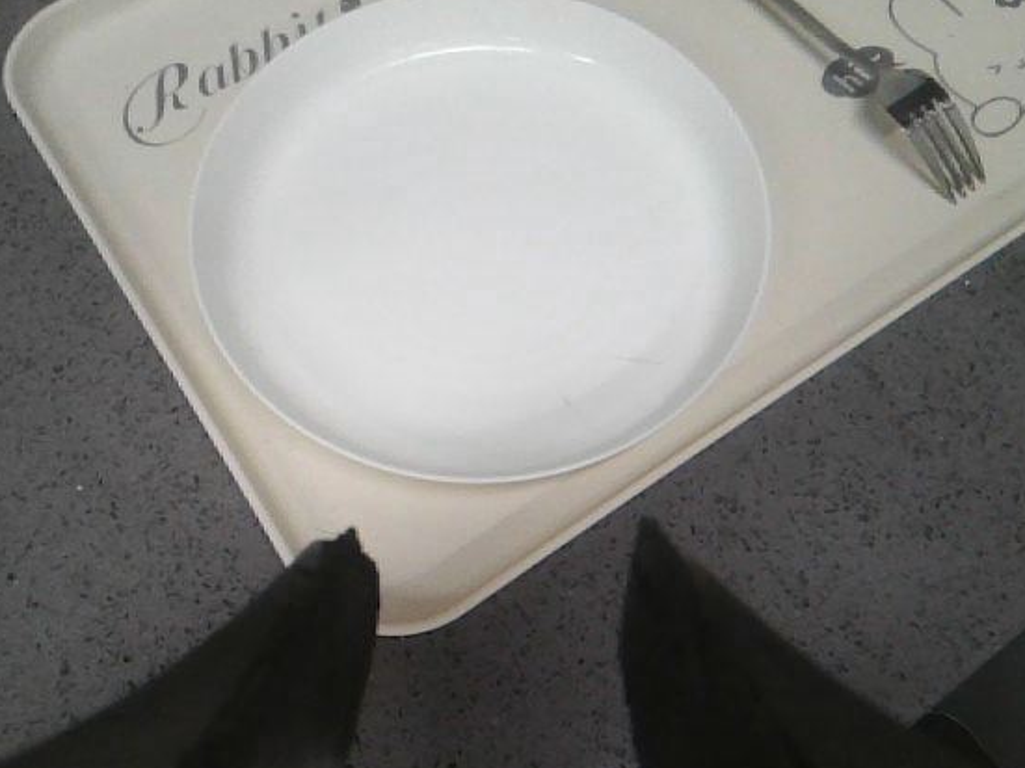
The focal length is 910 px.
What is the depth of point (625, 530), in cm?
27.2
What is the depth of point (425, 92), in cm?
33.3
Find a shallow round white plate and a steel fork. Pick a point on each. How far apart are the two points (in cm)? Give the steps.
Shallow round white plate: at (482, 214), depth ~ 31.3 cm
Steel fork: at (912, 95), depth ~ 32.2 cm
Offset across the image ~ 15.6 cm
Depth offset = 32.2 - 31.3 = 0.9 cm
Total distance = sqrt(offset across the image**2 + depth offset**2) = sqrt(15.6**2 + 0.9**2) = 15.6 cm
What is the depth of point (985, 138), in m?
0.326
